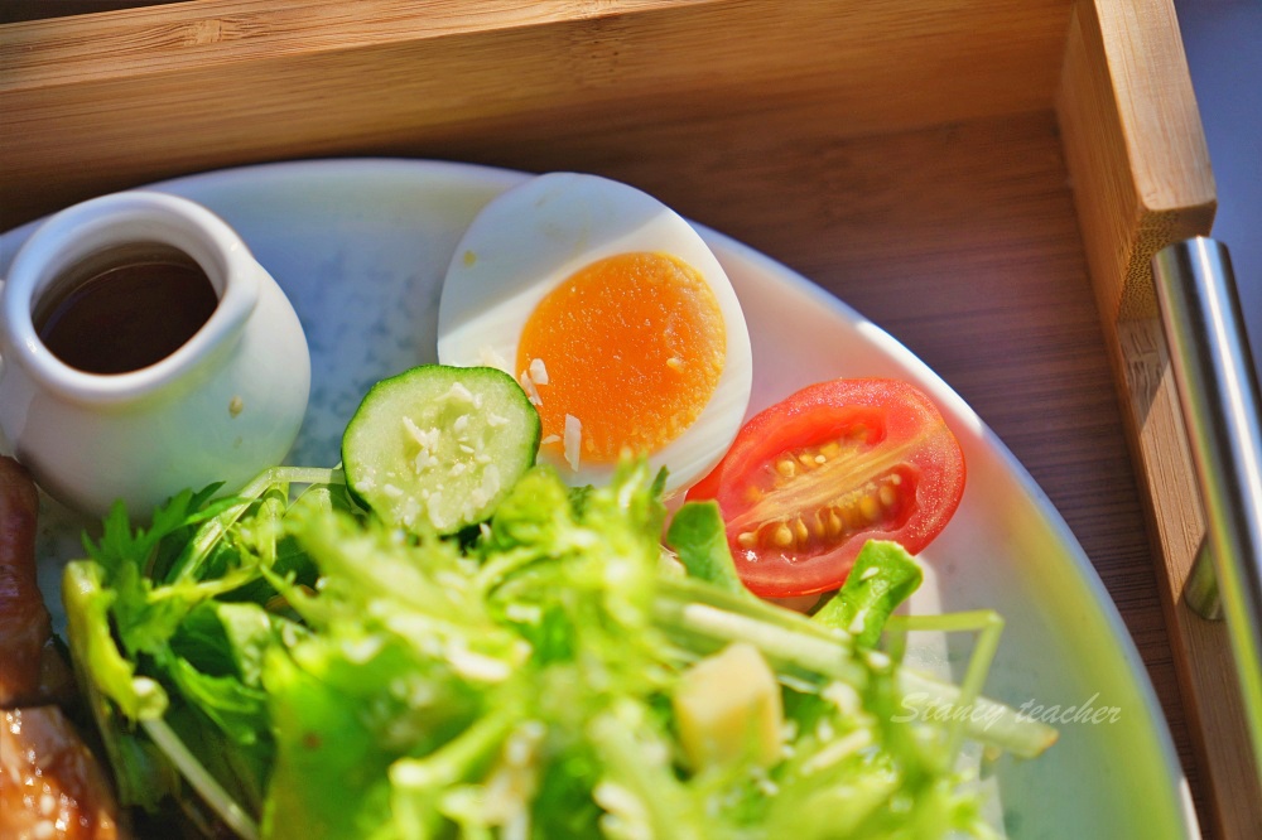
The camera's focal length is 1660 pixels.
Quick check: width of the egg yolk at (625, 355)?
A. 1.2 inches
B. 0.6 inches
A

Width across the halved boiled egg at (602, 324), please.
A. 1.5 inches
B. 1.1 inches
A

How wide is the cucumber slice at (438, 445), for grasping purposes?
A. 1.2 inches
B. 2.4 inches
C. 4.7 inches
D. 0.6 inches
A

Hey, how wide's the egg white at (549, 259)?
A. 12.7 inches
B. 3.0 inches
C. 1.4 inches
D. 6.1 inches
C

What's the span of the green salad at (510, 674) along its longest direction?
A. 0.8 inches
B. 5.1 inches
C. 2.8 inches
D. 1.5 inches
B

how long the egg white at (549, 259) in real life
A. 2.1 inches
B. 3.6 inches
A

